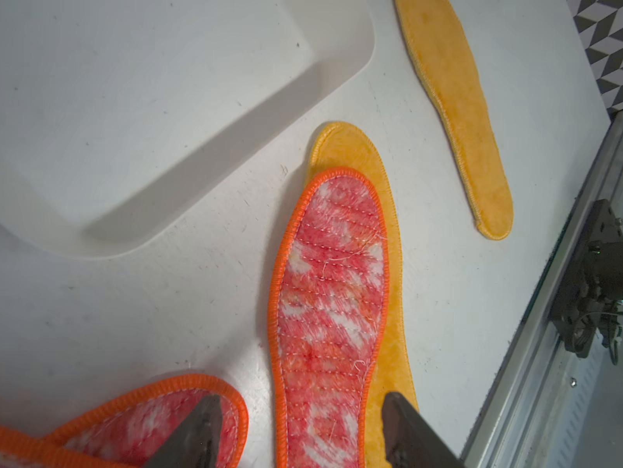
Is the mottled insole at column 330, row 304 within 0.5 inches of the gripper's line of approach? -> No.
